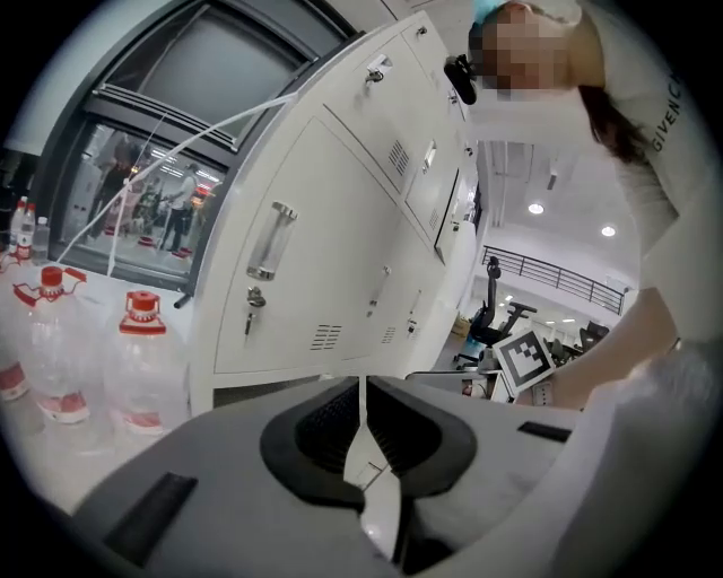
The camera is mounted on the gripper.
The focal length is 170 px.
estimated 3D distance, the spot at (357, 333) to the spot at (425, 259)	15.1 inches.
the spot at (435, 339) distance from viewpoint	38.8 inches.
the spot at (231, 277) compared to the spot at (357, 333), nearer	The spot at (231, 277).
